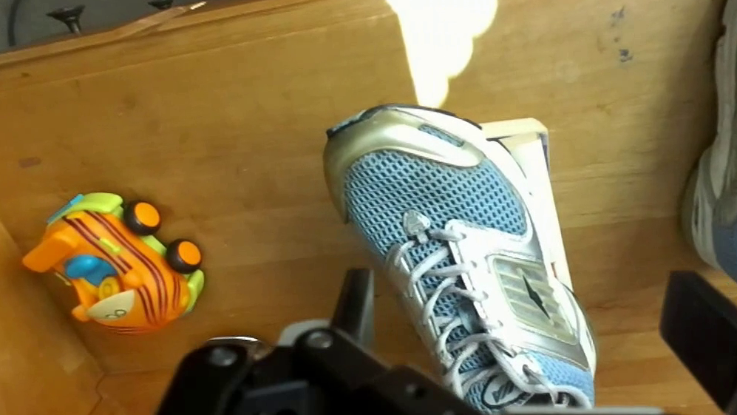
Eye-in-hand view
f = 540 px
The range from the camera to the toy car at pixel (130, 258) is 17 inches.
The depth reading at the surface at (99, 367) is 22 inches.
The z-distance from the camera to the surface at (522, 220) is 12 inches.
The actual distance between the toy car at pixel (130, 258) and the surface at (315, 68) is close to 8 inches.
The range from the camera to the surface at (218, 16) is 16 inches.
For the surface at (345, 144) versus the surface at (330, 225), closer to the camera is the surface at (345, 144).
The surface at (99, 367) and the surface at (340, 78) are 15 inches apart.
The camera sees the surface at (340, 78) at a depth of 15 inches.
